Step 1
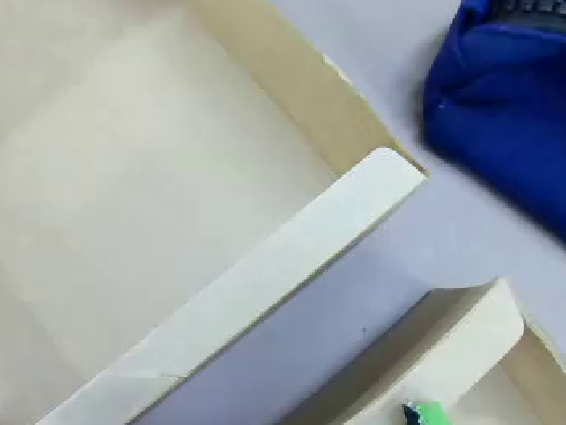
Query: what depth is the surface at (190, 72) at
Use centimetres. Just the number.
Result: 25.2
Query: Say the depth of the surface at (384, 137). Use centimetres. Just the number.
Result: 17.1
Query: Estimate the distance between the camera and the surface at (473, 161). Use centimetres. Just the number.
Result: 23.9
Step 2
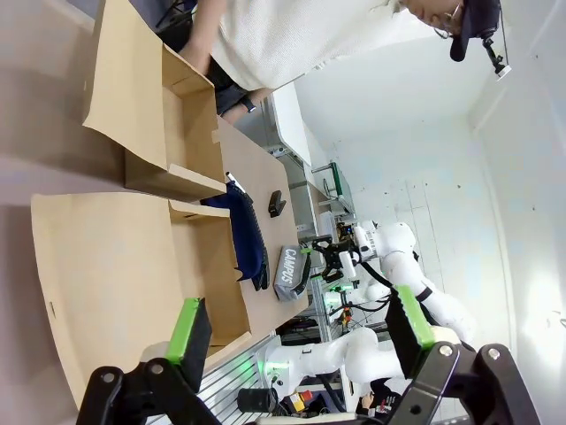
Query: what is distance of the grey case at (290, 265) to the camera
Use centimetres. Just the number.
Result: 103.9
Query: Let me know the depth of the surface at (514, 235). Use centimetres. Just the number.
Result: 261.2
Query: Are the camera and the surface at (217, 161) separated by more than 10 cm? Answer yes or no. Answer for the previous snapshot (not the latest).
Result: Yes.
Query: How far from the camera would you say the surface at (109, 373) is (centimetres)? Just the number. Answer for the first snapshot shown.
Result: 14.2
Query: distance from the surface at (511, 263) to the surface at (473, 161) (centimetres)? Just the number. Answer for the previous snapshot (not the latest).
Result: 4.7
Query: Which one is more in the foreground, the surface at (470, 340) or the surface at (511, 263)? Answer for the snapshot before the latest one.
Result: surface at (470, 340)
